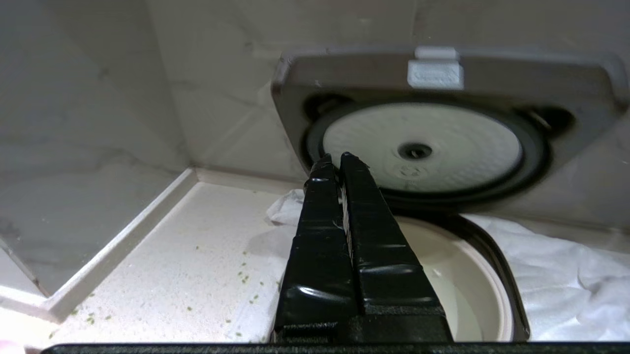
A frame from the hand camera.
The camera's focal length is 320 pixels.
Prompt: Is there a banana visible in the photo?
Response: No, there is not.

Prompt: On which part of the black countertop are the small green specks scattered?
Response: The countertop is not black but whitish, and the green specks lie on its left part.

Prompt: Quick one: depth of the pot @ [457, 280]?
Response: 42.4 centimetres

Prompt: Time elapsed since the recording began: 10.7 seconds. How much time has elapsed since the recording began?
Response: 10.7 seconds.

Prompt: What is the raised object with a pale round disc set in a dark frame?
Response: It is the open lid of what appears to be a rice cooker.

